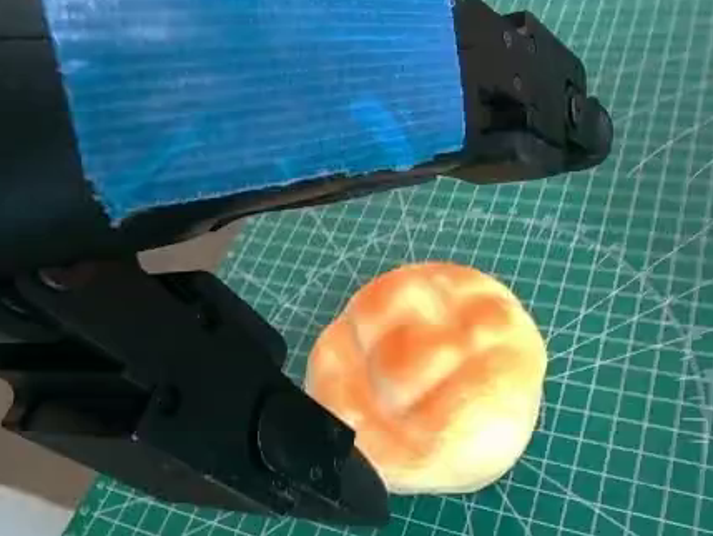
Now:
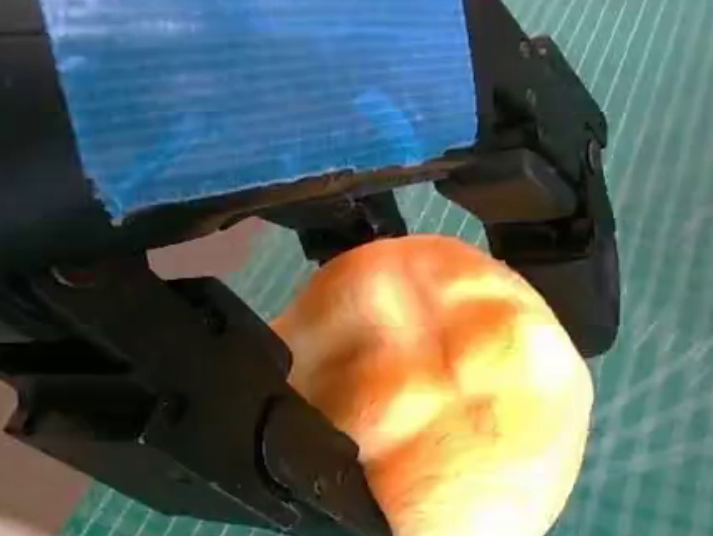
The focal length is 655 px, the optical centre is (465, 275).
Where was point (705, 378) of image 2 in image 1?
[657, 289]
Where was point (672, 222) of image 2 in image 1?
[628, 157]
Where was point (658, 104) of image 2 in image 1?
[615, 50]
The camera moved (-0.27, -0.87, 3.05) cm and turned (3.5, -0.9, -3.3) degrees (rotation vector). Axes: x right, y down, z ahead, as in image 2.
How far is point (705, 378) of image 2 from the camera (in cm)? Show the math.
Match in image 1: (657, 289)
Lens distortion: small
Corrected for the turn = (657, 289) rotated by (-3.5, 0.9, 3.3) degrees = (667, 341)
Parallax in x = 667 - 705 = -38 px
Pixels from centre = 667 - 465 = 202 px
Depth = (focal length · move right - pixels from centre · move ahead) / parallax = (655 · (-0.27) - 202 · 3.05) / (-38) = (-176.85 - 616.1) / (-38) = -792.95 / (-38) = 20.9 cm
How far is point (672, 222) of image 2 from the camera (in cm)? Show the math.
Match in image 1: (628, 157)
Lens distortion: small
Corrected for the turn = (628, 157) rotated by (-3.5, 0.9, 3.3) degrees = (643, 207)
Parallax in x = 643 - 672 = -29 px
Pixels from centre = 643 - 465 = 178 px
Depth = (focal length · move right - pixels from centre · move ahead) / parallax = (655 · (-0.27) - 178 · 3.05) / (-29) = (-176.85 - 542.9) / (-29) = -719.75 / (-29) = 24.8 cm
